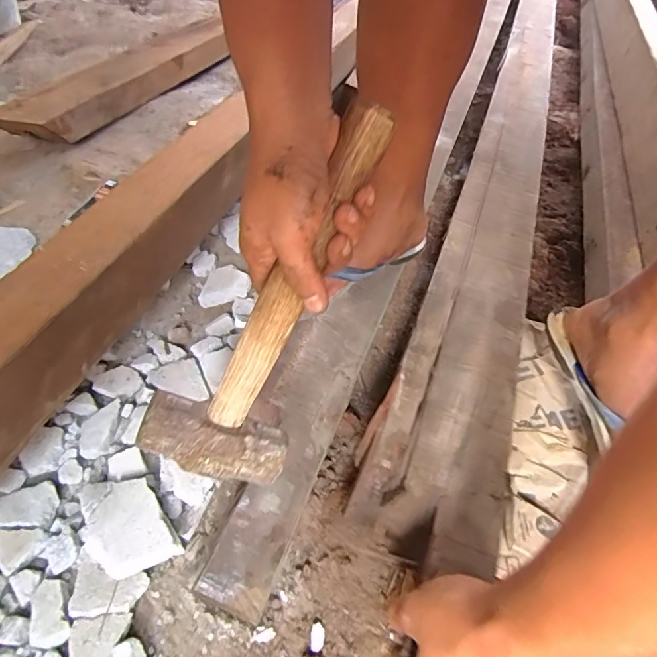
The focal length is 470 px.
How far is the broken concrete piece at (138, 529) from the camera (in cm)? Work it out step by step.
Edges: (108, 484), (151, 568)
True size ≈ 8.9 cm
Size in pixels = sqrt((151 - 108)^2 + (568 - 484)^2) = 94 px
Distance from the camera = focal length * true size / size in pixels = 470 * 8.9 / 94 = 44.5 cm
